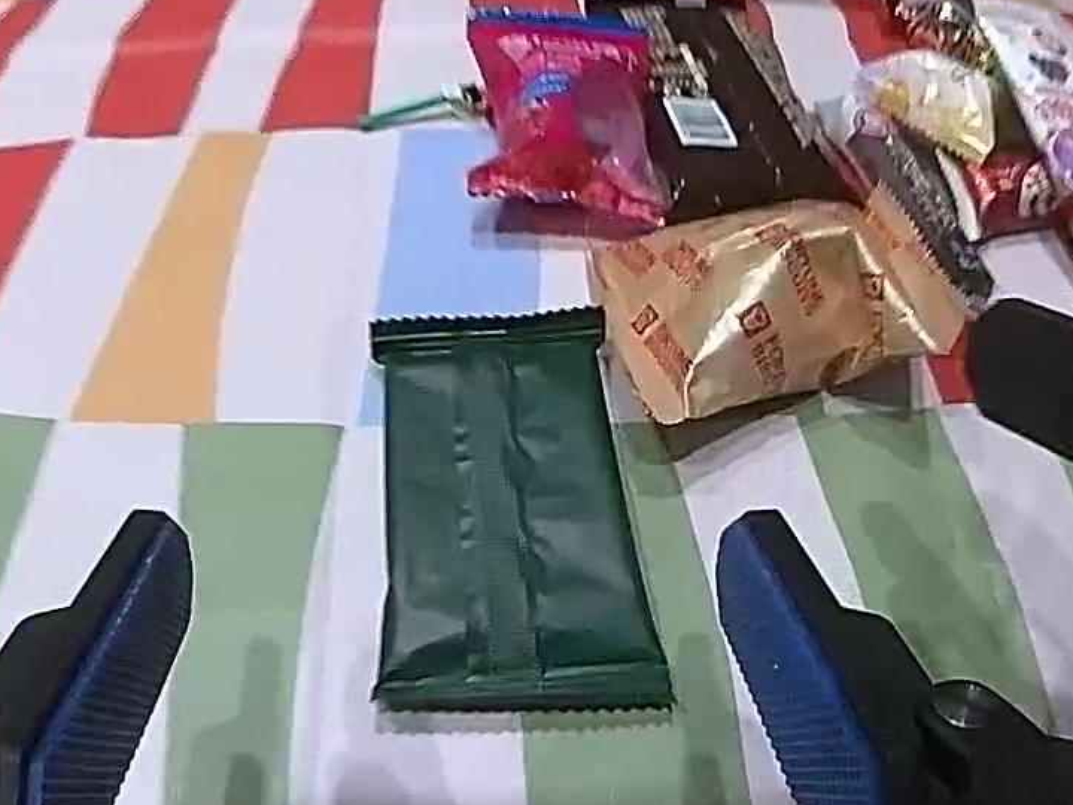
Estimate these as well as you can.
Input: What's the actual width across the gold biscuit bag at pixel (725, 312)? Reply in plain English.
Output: Just about 42 millimetres.
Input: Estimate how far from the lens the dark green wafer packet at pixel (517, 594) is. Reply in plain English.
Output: 166 millimetres, roughly.
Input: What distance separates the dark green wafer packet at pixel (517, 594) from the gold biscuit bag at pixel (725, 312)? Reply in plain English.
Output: Roughly 72 millimetres in a straight line.
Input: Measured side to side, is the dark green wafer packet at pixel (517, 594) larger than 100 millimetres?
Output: No
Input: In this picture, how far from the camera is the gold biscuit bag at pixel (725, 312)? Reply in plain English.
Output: 187 millimetres.
